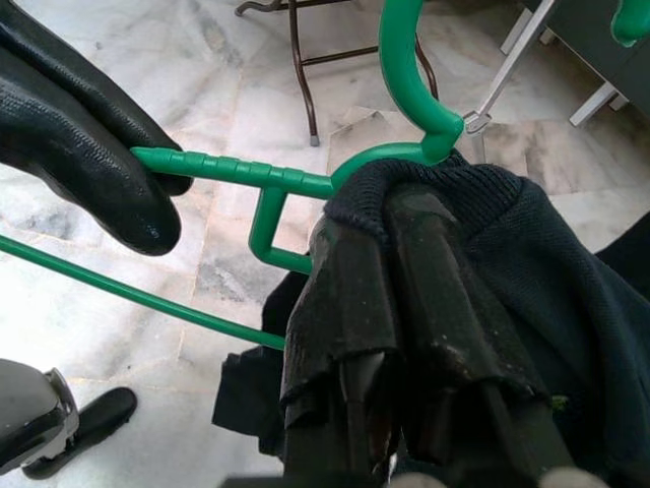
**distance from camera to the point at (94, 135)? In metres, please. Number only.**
0.112

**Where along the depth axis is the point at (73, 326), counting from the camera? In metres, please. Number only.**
0.830

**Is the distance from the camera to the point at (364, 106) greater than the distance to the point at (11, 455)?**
yep

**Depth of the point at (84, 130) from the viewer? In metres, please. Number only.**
0.111

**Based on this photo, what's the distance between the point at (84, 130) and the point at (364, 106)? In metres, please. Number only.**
1.205

